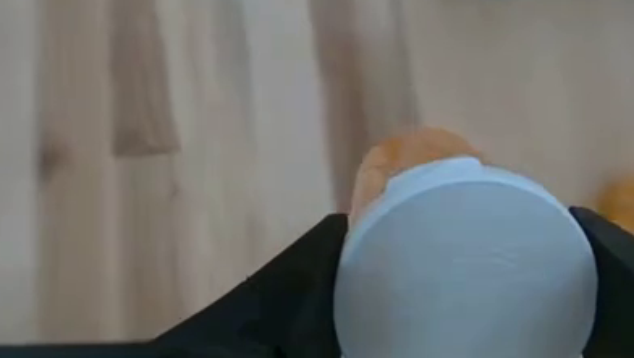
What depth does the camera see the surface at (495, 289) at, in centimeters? 8.2 centimeters.
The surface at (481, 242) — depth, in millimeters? 81 millimeters.
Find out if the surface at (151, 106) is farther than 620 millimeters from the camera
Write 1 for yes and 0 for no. 0
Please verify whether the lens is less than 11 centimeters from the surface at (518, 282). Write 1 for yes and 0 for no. 1
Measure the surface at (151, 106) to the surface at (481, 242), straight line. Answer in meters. 0.302 meters.
